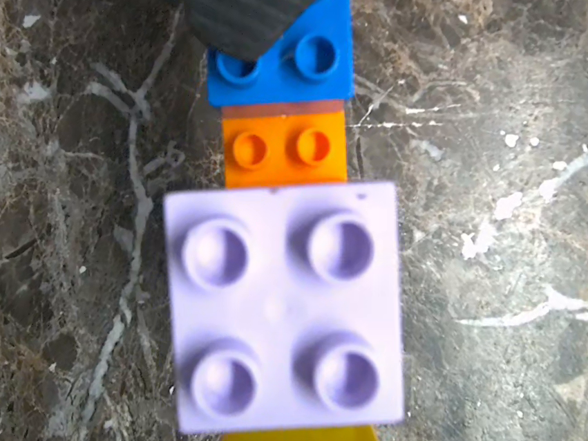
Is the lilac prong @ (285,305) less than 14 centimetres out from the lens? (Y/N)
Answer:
Y
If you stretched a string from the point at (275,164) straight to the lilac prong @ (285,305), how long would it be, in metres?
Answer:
0.048 metres
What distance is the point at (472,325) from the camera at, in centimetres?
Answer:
22.1 centimetres
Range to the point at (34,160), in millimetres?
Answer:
218 millimetres
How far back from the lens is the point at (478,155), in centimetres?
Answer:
21.6 centimetres
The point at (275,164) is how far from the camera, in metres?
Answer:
0.104 metres
